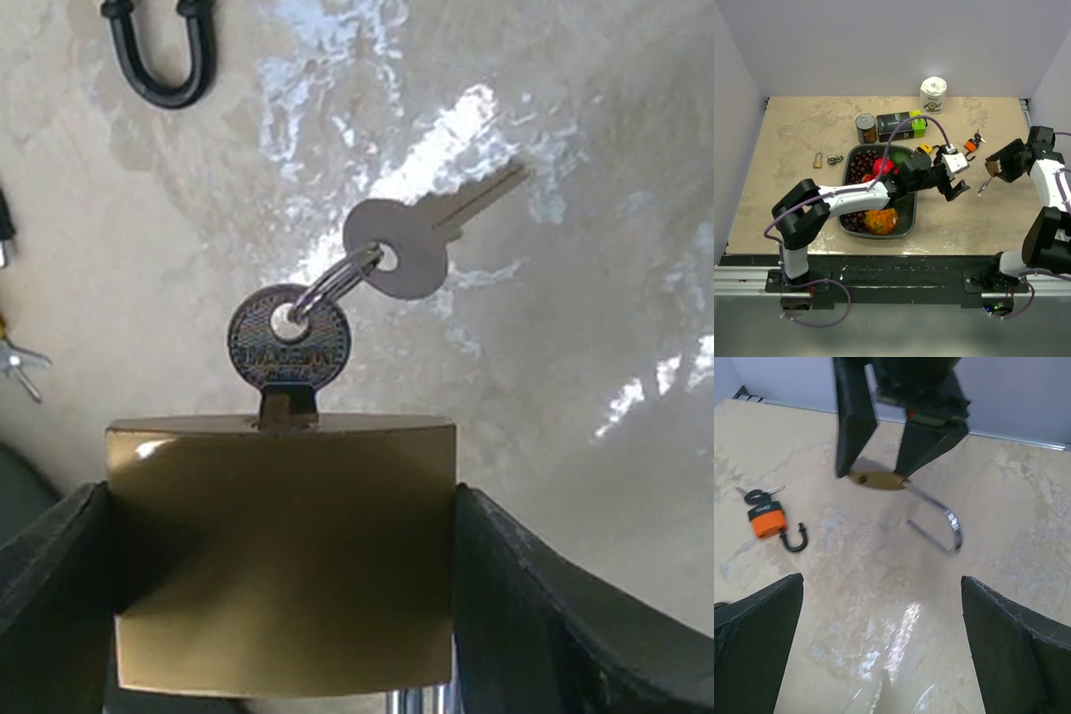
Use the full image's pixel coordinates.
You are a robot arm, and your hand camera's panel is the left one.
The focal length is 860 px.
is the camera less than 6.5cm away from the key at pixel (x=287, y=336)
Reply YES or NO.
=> NO
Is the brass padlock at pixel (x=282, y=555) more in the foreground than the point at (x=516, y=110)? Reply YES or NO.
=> YES
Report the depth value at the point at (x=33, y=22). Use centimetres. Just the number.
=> 28.0
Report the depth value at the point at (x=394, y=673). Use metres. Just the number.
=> 0.138
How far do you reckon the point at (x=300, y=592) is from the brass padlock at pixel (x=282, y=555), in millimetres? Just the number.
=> 7
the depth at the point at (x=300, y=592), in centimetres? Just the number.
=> 13.3
